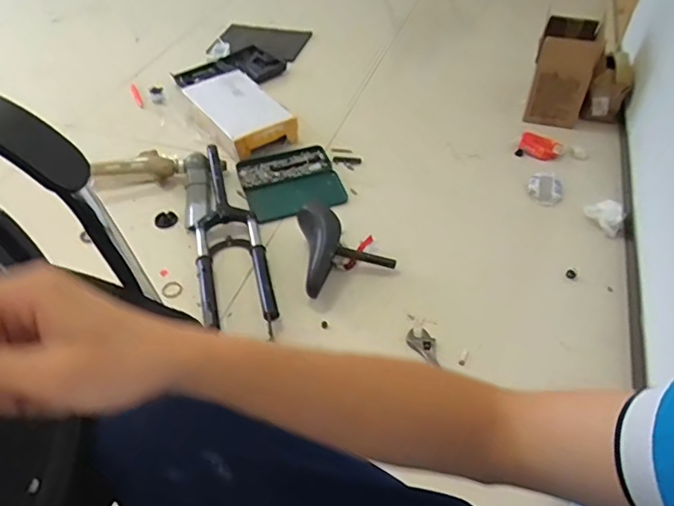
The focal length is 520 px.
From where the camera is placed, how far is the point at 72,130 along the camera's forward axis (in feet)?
5.389

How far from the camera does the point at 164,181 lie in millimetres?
1372

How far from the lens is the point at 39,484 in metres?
0.407

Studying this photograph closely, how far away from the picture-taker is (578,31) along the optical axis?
1632mm

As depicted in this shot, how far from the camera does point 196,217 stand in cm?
125.2

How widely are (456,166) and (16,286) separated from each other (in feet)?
4.127

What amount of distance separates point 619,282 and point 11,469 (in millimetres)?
1101

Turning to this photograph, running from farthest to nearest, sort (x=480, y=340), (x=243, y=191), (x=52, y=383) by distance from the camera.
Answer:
1. (x=243, y=191)
2. (x=480, y=340)
3. (x=52, y=383)

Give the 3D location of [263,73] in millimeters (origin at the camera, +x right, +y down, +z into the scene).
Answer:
(-258, -630, 1828)

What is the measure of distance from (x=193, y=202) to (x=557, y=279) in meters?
0.859

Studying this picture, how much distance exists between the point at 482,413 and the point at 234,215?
0.983 meters

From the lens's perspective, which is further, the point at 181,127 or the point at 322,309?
the point at 181,127

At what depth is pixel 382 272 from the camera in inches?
44.91

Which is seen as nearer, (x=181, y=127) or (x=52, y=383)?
(x=52, y=383)

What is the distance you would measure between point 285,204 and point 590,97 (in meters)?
0.925

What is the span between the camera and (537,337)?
991 mm

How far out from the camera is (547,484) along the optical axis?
0.329 m

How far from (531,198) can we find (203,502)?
45.00 inches

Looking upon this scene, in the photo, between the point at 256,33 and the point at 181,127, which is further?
the point at 256,33

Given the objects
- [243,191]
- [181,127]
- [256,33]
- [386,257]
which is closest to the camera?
[386,257]

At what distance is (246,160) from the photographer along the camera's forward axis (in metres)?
1.406

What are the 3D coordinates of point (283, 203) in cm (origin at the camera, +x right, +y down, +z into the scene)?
(-13.0, -12.1, 127.1)

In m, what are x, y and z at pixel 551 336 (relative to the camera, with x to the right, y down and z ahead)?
(0.406, 0.158, 0.986)
